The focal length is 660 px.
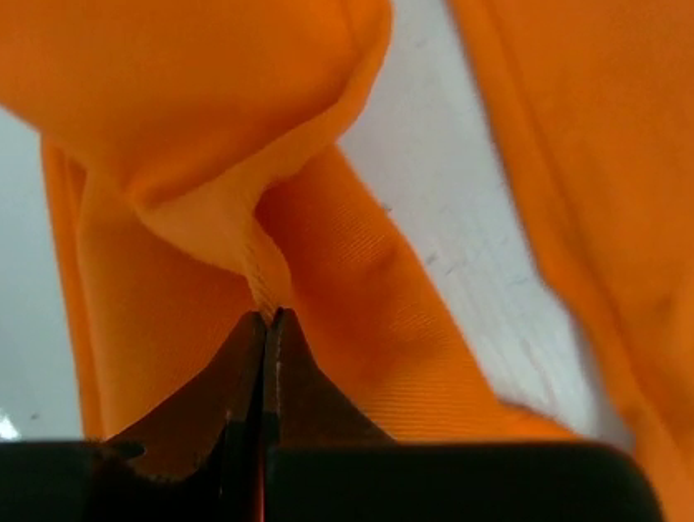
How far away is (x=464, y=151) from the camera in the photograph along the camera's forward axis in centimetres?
22.3

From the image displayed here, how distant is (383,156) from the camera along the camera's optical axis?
22.9 cm

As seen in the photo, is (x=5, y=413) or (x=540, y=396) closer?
(x=540, y=396)

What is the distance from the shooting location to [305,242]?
0.681 feet

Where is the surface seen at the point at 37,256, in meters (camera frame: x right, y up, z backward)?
(-0.131, 0.002, -0.267)

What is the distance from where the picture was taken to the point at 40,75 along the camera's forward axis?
0.592ft

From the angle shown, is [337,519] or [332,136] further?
[332,136]

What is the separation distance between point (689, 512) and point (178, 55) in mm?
210

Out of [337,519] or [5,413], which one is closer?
[337,519]

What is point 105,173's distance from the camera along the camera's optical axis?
19.9cm

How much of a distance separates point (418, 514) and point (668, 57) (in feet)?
0.683

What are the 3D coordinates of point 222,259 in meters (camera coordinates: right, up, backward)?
(-0.035, 0.000, -0.180)

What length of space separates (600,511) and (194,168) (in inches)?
7.22

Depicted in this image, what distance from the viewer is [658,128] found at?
0.206 metres

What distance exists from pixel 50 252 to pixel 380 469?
0.264 metres

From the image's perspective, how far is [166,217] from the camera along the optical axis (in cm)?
19.5

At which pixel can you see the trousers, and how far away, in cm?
[178,4], 19.5 cm

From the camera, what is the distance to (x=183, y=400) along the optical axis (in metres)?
0.091
